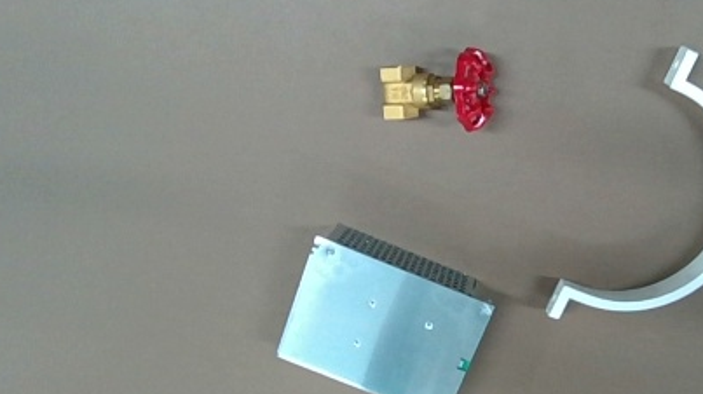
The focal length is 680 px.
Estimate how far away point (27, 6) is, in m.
0.466
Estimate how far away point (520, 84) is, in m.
0.451
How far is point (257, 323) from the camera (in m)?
0.518
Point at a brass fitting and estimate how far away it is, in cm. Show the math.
Location: (412, 89)
Endpoints: (415, 66), (418, 115)
Span in pixels = √((418 - 415)² + (115 - 66)²) = 49 px
True span ≈ 3.2 cm
Distance from the camera = focal length · true span / span in pixels = 680 · 3.2 / 49 = 44.4 cm
